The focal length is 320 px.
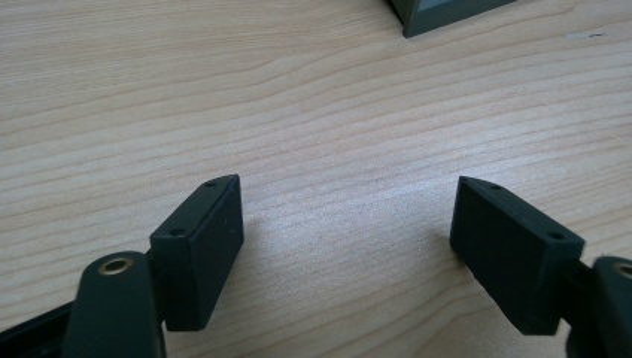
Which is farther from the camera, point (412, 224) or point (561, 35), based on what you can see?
point (561, 35)

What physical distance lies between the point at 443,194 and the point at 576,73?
0.09m

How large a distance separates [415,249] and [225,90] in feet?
0.33

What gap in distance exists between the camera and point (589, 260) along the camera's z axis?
0.343ft

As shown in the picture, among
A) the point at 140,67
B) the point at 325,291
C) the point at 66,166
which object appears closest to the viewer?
the point at 325,291

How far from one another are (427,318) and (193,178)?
0.301ft

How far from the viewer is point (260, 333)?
9.4 centimetres

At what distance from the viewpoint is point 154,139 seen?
127 millimetres

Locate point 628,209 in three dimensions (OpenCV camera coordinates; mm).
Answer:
(109, 11, 112)

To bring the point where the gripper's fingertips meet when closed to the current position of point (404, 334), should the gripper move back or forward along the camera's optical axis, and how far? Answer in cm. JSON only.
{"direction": "back", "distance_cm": 1.9}

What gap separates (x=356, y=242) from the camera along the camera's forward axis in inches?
4.24

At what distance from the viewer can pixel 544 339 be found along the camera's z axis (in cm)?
9.1

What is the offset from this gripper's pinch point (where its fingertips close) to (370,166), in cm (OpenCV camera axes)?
(1.1, -1.2, 0.8)

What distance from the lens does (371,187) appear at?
4.64 inches

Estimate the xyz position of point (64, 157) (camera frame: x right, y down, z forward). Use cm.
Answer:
(-9.6, -0.8, 12.2)

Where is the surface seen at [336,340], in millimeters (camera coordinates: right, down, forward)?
(6, 47, 93)

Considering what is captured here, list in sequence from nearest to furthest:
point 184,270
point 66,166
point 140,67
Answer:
point 184,270
point 66,166
point 140,67

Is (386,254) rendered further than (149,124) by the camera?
No

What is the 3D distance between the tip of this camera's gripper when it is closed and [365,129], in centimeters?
3.4

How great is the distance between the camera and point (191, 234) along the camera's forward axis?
63 millimetres

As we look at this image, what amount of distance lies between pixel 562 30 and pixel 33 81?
24.8 cm

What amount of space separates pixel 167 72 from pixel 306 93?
6.3 centimetres

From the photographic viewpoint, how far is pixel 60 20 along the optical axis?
161mm

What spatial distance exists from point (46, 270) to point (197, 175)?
0.06m

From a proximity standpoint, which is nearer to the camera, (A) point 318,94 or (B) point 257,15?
(A) point 318,94

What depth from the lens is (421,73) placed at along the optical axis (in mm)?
145

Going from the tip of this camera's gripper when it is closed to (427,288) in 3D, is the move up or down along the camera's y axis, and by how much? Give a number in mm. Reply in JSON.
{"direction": "down", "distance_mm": 27}
